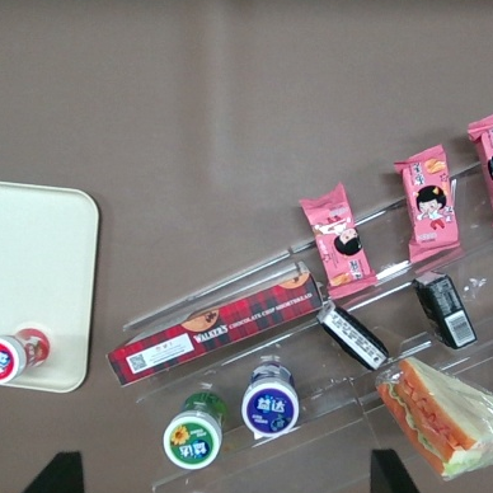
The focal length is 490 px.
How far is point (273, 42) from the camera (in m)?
0.602
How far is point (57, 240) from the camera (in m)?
0.634
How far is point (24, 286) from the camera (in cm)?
64.2
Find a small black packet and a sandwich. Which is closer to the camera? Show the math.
Small black packet: pixel (441, 304), depth: about 47.6 cm
Sandwich: pixel (461, 426), depth: about 37.7 cm
Compare the depths: 37.7 < 47.6
Answer: sandwich
